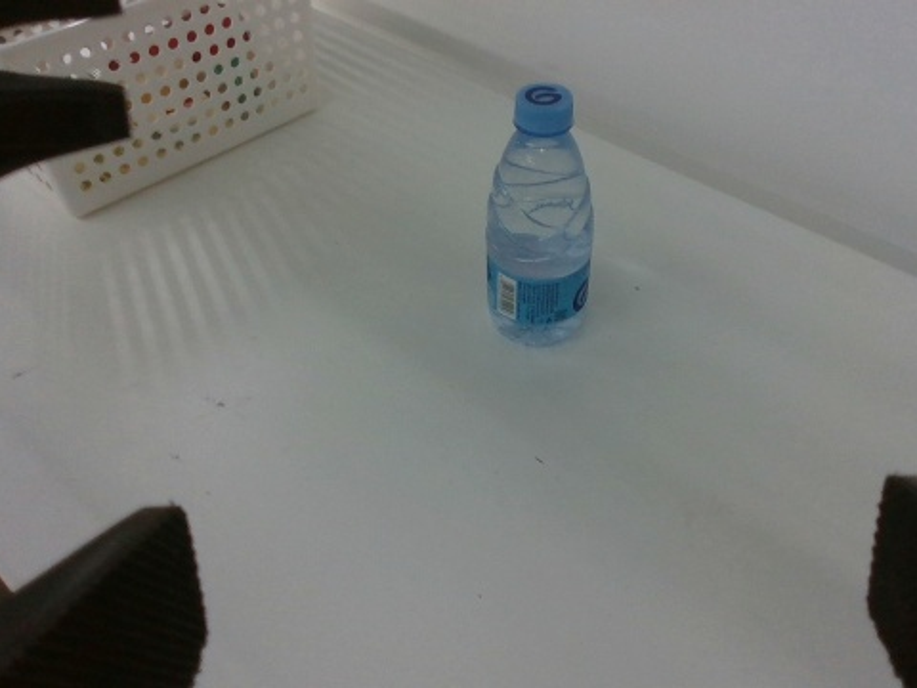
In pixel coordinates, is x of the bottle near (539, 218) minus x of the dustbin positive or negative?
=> positive
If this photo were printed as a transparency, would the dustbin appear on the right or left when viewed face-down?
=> right
